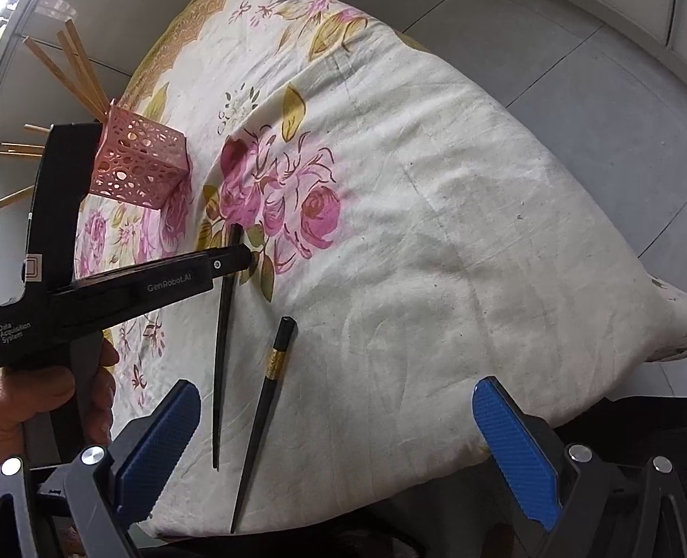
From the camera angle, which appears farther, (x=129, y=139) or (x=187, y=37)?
(x=187, y=37)

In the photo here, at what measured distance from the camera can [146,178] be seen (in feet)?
0.971

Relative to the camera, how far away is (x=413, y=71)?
0.181 m

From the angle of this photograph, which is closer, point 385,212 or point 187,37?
point 385,212

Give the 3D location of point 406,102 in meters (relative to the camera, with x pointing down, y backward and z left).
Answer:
(-0.105, -0.181, -0.038)

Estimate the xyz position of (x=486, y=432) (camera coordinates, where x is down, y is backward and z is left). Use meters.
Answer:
(0.051, -0.100, -0.049)

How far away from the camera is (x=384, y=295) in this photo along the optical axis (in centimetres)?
17.6

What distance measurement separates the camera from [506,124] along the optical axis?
149 millimetres

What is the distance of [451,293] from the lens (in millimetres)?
156

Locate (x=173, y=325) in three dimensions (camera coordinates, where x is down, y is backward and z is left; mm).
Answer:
(43, -292, 161)

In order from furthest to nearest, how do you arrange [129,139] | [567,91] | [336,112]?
[567,91] → [129,139] → [336,112]

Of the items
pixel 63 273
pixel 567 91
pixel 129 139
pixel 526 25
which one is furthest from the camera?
pixel 526 25

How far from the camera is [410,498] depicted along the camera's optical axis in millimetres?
463

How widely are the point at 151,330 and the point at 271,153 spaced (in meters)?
0.224

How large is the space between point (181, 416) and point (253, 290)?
14.4cm

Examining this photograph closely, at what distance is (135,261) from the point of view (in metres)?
0.365

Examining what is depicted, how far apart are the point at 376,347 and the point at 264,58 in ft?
0.938

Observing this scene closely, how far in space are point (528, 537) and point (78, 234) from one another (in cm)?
98.7

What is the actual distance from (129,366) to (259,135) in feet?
0.995

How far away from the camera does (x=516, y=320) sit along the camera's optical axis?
136 mm

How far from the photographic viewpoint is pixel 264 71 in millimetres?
269

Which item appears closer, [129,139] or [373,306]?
[373,306]

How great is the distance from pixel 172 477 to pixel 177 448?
10.57 inches
